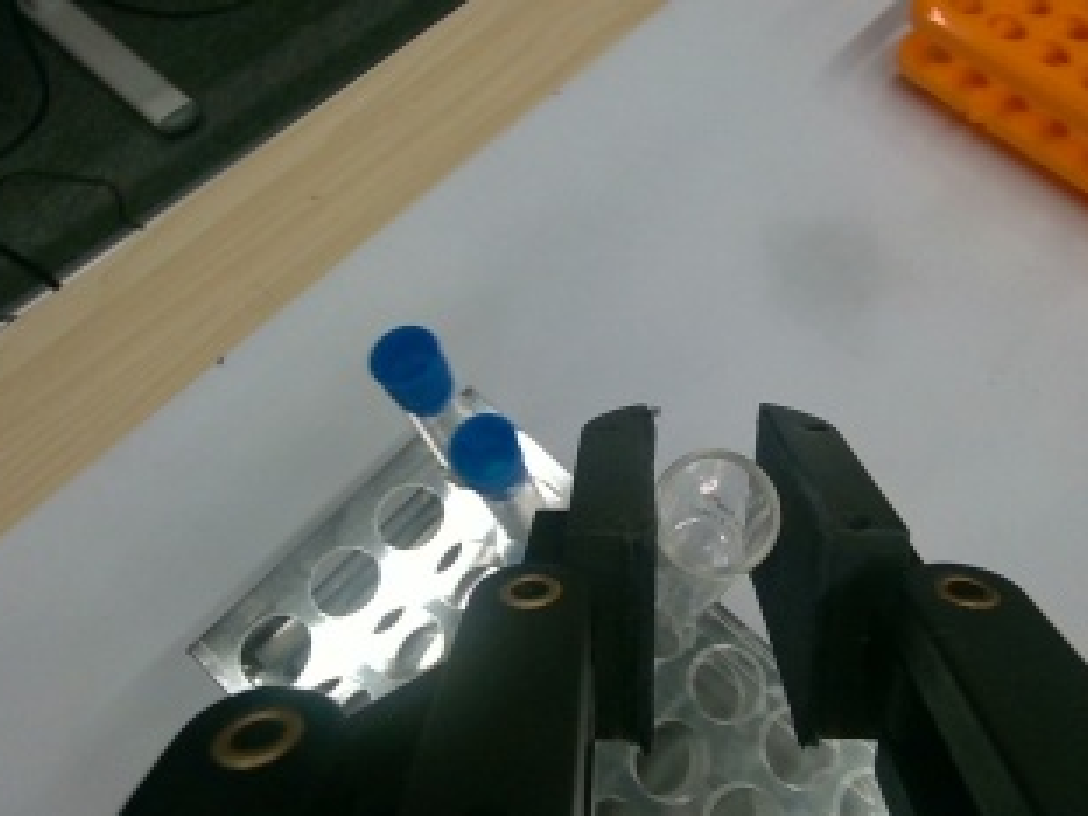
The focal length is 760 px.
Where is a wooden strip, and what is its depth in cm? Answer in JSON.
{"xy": [29, 411], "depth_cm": 31.6}
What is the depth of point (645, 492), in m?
0.087
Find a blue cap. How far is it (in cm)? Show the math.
Position in the image: (407, 365)
Edges: (383, 337), (445, 398)
Span in the image = √((445 - 383)² + (398 - 337)²) = 87 px
Actual span ≈ 1.9 cm
Distance from the camera = focal length × actual span / span in the image = 760 × 1.9 / 87 = 16.6 cm
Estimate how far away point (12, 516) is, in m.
0.299
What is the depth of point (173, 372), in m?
0.326
